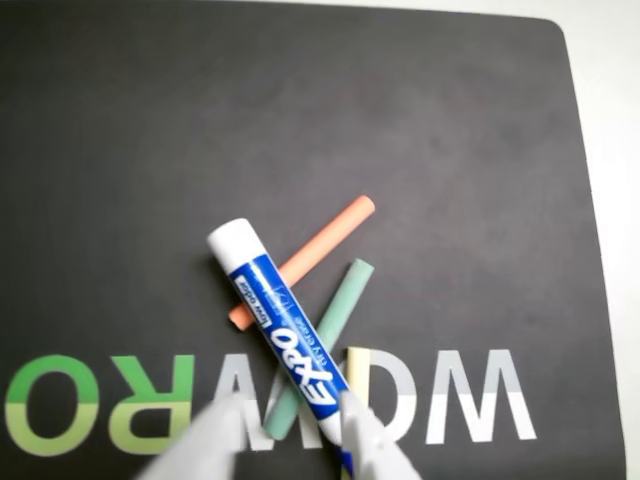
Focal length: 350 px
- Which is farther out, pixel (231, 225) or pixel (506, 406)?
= pixel (506, 406)
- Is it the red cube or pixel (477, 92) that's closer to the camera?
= no red cube visible
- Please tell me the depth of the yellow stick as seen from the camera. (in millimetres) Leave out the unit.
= 147
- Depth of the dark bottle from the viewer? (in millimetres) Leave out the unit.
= can't see any dark bottle
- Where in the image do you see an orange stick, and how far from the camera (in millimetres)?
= (325, 247), 154 mm
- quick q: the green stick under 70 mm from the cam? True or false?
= false
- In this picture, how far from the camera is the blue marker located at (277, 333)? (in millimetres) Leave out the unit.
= 128
